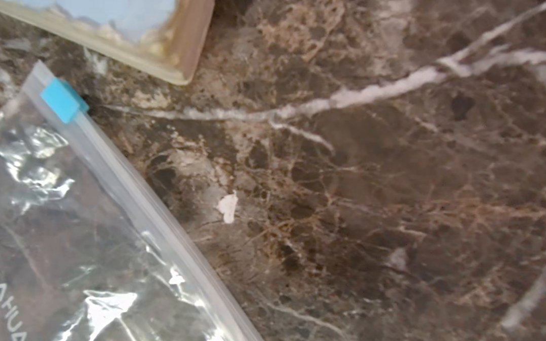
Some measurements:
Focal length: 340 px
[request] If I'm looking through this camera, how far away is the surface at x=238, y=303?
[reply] 13.6 cm.
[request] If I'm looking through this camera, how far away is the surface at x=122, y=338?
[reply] 13.7 cm.
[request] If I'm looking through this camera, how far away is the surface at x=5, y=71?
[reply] 14.0 cm.
